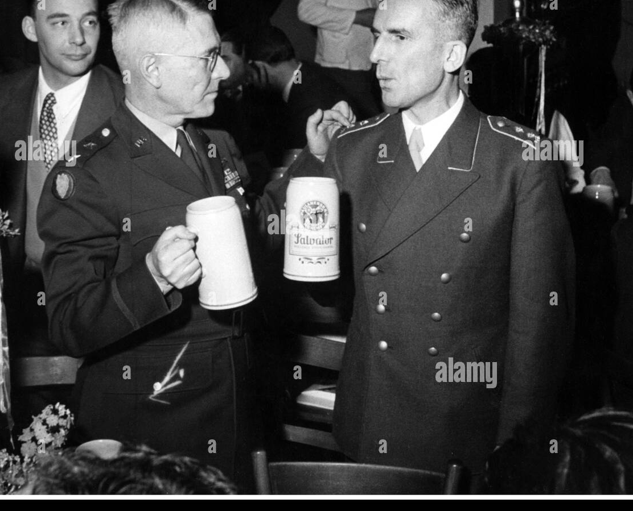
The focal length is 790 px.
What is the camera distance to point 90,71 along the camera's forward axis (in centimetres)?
254

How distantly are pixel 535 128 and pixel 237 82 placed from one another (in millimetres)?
1481

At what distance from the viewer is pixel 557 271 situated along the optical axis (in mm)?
1850

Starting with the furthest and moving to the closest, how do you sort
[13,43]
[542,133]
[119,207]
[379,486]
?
[542,133] > [13,43] > [119,207] > [379,486]

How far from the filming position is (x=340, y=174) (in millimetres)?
2079

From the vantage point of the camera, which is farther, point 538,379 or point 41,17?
point 41,17

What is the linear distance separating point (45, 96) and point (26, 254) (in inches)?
20.3

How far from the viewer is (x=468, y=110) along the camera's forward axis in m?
1.98

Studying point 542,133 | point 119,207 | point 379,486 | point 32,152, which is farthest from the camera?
point 542,133

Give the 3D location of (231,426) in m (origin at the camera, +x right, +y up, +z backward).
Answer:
(-0.22, -0.43, -1.99)

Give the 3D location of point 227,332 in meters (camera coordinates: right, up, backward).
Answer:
(-0.22, -0.19, -1.96)

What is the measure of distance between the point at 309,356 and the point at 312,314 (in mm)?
220

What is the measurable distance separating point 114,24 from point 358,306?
93 centimetres

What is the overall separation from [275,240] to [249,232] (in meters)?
0.09

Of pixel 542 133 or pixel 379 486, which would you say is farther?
pixel 542 133

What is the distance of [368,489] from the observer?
5.00ft

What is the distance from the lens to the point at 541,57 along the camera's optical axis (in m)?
3.75

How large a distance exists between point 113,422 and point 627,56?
3.47 metres

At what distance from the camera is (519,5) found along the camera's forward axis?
3717 mm

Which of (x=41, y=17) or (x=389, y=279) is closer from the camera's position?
(x=389, y=279)

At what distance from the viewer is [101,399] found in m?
1.92

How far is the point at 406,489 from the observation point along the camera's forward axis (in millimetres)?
1508

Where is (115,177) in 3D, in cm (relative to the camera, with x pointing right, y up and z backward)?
(-47, 18, -182)
